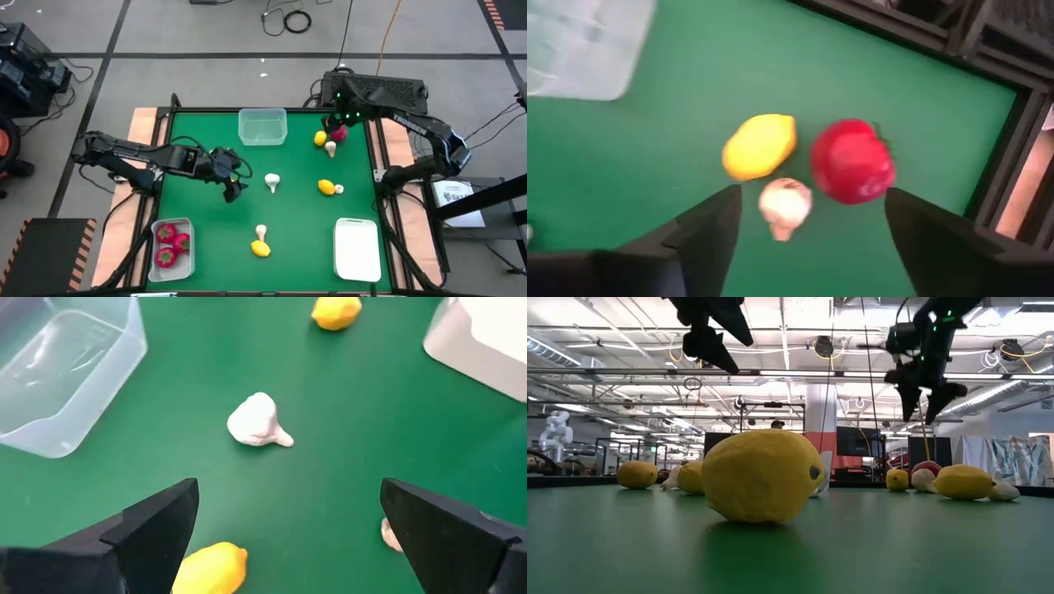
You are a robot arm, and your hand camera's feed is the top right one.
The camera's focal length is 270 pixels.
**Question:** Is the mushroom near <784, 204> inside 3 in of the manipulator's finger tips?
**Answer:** No

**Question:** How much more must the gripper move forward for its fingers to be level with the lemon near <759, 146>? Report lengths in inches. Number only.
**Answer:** 4.1

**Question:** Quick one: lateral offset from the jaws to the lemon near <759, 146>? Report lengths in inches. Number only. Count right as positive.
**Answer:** -1.4

